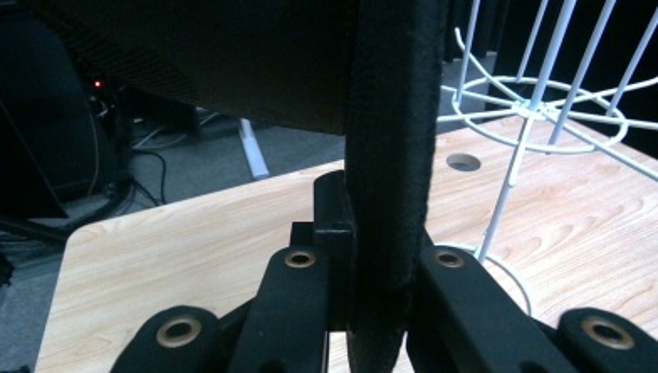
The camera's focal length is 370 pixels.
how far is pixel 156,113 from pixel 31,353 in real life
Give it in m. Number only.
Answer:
1.18
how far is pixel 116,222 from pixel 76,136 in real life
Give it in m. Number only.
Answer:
1.03
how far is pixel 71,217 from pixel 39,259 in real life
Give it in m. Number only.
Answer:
0.19
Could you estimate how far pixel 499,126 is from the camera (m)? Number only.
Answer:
0.62
